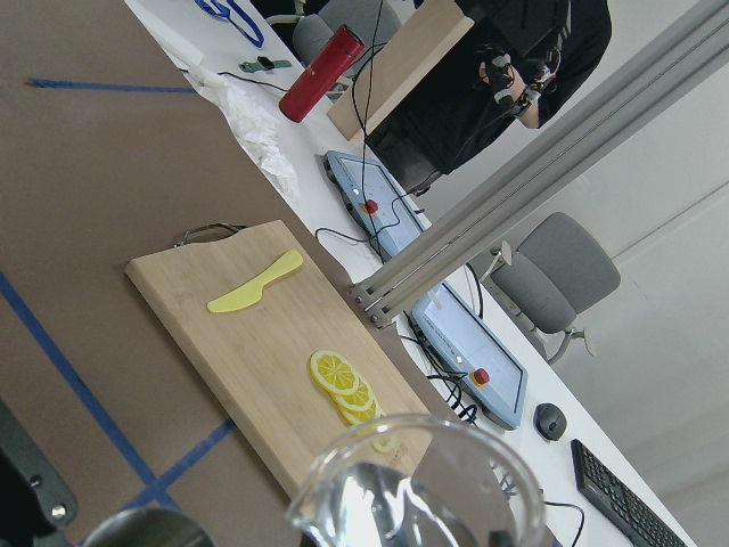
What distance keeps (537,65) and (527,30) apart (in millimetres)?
83

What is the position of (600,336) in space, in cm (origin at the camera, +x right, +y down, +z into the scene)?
(111.8, 31.0, 250.7)

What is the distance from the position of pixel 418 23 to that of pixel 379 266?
22.66 inches

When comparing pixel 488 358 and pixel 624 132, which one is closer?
pixel 624 132

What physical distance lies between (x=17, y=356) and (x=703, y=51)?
0.63 meters

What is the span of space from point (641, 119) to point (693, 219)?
2015mm

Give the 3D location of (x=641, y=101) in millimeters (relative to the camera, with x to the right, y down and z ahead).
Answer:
(273, -168, 519)

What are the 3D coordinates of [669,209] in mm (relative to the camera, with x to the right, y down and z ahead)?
(1290, -266, 2237)

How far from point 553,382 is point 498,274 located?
993 mm

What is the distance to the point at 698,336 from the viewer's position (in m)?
2.34

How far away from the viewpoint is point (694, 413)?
243.3cm

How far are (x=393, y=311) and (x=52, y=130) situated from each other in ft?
1.41

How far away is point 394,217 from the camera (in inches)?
45.53

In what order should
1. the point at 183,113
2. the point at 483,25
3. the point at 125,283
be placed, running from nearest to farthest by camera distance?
the point at 125,283, the point at 183,113, the point at 483,25

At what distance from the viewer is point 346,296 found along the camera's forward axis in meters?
0.69

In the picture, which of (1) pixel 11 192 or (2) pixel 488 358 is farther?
(2) pixel 488 358

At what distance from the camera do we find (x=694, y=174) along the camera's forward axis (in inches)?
85.07

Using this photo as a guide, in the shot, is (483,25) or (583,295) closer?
(483,25)

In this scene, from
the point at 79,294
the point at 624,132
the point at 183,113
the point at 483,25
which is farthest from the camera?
the point at 483,25

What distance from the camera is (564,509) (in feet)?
3.20

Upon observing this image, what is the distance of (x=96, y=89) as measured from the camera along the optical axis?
23.84 inches

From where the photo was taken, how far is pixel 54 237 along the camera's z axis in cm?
45.1

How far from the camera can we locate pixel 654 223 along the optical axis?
2.27 metres
